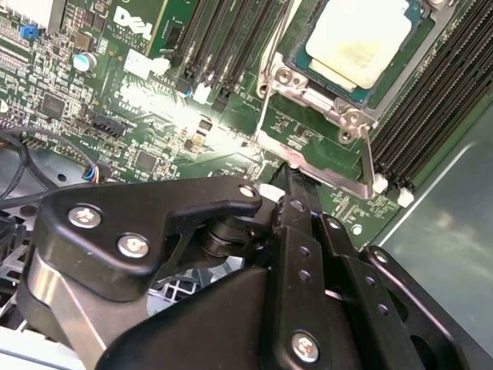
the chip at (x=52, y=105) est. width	12 millimeters.
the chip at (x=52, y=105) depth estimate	191 millimeters.
